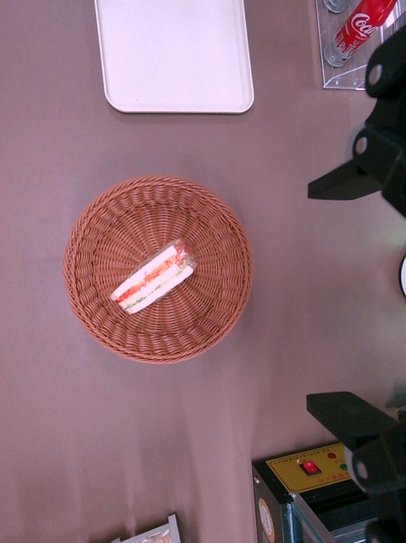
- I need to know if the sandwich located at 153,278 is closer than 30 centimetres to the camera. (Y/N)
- N
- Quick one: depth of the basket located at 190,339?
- 54.0 centimetres
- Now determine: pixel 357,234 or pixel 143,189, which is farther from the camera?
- pixel 357,234
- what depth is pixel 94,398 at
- 53.6 centimetres
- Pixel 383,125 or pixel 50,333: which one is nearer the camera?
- pixel 383,125
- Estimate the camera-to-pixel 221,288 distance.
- 57.3 centimetres
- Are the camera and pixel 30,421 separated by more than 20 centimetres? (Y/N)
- Y
